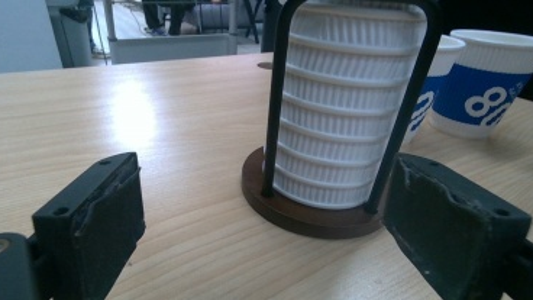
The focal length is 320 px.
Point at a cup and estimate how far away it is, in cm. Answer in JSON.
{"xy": [498, 61], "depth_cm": 26.8}
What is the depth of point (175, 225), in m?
0.190
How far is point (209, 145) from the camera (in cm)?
27.4
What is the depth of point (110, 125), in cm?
29.8
